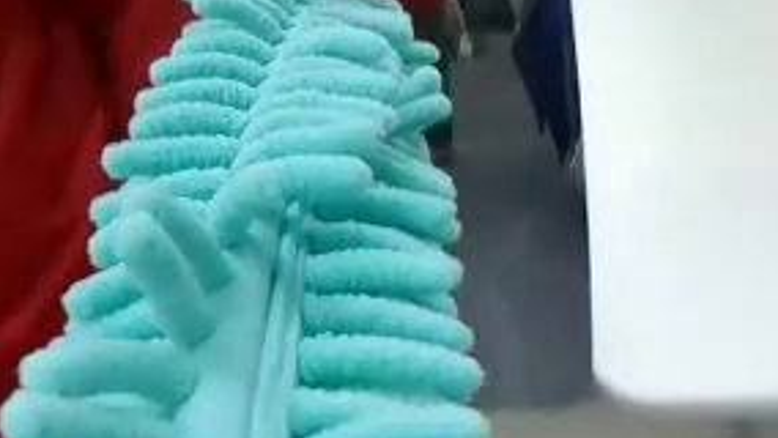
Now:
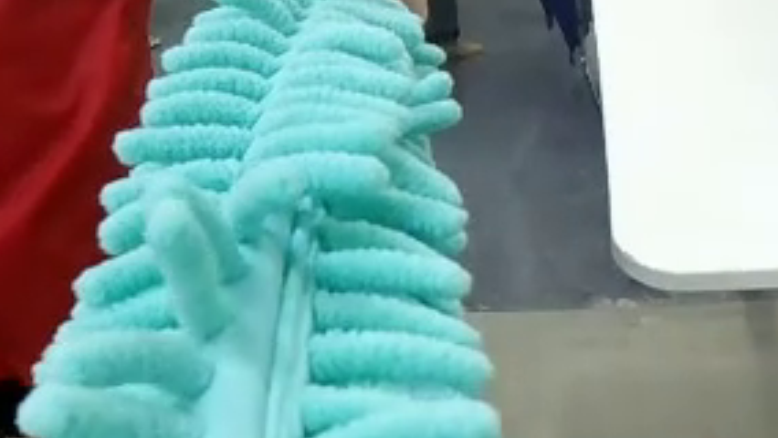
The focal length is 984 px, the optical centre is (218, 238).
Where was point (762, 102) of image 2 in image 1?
[739, 235]
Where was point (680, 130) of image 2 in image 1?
[659, 262]
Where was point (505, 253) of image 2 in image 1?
[490, 357]
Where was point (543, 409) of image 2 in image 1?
out of view
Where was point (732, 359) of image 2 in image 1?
out of view
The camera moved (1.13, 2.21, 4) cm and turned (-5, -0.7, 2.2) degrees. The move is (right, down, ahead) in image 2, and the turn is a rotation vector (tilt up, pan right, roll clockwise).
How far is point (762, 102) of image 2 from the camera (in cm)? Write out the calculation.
Match in image 1: (739, 235)
Lens distortion: too large to triangulate
Depth by eye ≈ 64.8 cm
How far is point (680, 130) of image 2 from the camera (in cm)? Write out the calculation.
Match in image 1: (659, 262)
Lens distortion: too large to triangulate
Depth by eye ≈ 65.0 cm
